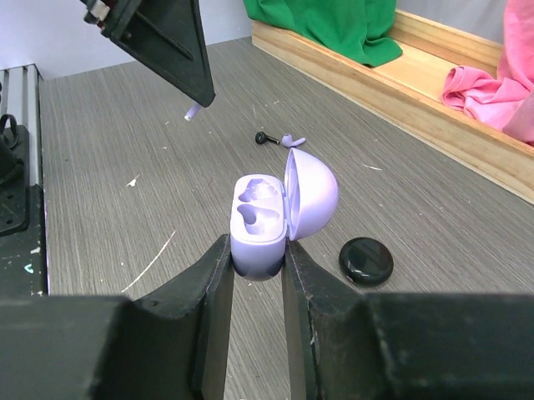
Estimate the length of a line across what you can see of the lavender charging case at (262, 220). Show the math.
Physical span ≈ 4.6 cm
Edges: (231, 252), (321, 162)
Span in the image = √((321 − 231)² + (252 − 162)²) = 127 px
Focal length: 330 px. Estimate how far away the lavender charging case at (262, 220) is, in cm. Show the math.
Depth = focal length × physical span / span in the image = 330 × 4.6 / 127 = 12.0 cm
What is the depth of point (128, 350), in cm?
4.3
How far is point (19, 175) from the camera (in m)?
0.389
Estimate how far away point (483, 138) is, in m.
0.367
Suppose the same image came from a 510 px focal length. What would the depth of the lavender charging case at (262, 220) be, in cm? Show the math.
Depth = focal length × physical span / span in the image = 510 × 4.6 / 127 = 18.5 cm
